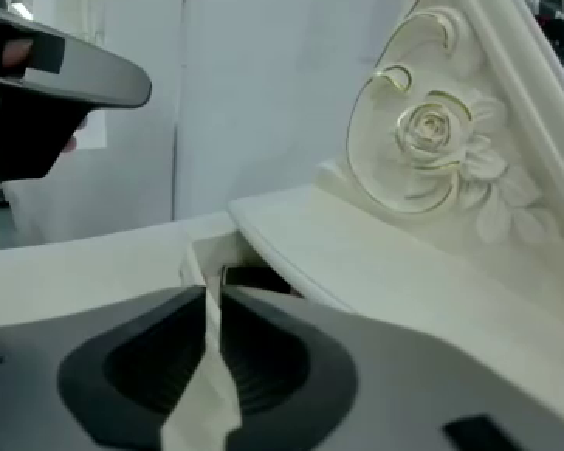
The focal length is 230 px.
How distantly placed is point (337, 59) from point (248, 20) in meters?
0.230

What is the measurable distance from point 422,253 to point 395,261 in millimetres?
38

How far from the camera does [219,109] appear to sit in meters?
0.485

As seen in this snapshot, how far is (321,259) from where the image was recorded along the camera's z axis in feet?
0.567

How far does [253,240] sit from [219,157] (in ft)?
1.344

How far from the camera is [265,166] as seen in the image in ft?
1.386

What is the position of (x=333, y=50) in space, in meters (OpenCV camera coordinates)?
(0.084, -0.227, 0.266)

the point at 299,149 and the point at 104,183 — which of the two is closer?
the point at 299,149

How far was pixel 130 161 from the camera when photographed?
2.043 ft

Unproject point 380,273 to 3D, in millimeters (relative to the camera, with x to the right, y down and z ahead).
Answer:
(70, 35, 173)

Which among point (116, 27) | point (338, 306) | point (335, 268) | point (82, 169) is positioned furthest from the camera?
point (82, 169)

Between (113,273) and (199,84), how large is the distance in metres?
0.542

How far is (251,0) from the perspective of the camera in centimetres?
31.8

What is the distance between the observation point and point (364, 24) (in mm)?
226

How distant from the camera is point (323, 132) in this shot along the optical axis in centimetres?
32.2

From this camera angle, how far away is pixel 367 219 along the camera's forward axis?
9.57 inches

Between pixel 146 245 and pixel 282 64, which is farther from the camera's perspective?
pixel 282 64

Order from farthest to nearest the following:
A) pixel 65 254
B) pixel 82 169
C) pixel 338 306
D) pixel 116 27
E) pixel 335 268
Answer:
pixel 82 169 → pixel 116 27 → pixel 65 254 → pixel 335 268 → pixel 338 306

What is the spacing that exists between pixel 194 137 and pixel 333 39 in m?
0.478

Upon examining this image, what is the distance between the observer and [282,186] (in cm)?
40.5

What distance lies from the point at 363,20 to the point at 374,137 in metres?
0.160

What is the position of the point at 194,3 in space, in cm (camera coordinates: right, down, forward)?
(-20.9, -62.1, 43.6)

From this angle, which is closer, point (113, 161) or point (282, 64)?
point (282, 64)
